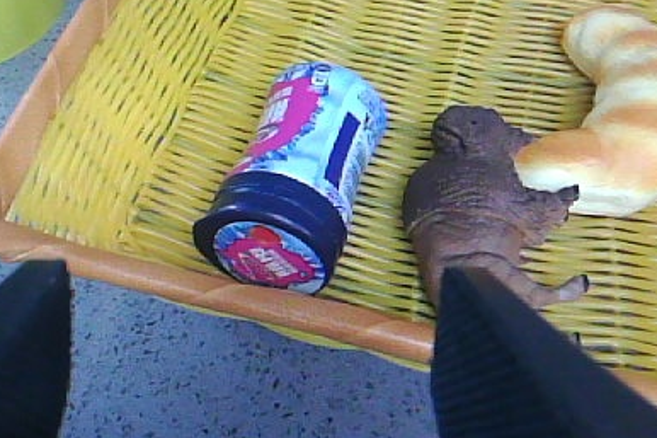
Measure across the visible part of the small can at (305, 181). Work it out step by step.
True size: about 4.2 cm
Opposite edges: (246, 148), (352, 207)
Size in the image = sqrt((352 - 246)^2 + (207 - 148)^2) = 121 px
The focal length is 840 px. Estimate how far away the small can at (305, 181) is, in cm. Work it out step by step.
Depth = focal length * true size / size in the image = 840 * 4.2 / 121 = 29.2 cm
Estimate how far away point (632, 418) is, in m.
0.078
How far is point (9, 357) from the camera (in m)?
0.089
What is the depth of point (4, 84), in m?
0.387
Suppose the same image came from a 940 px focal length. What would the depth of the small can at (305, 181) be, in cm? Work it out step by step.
Depth = focal length * true size / size in the image = 940 * 4.2 / 121 = 32.6 cm
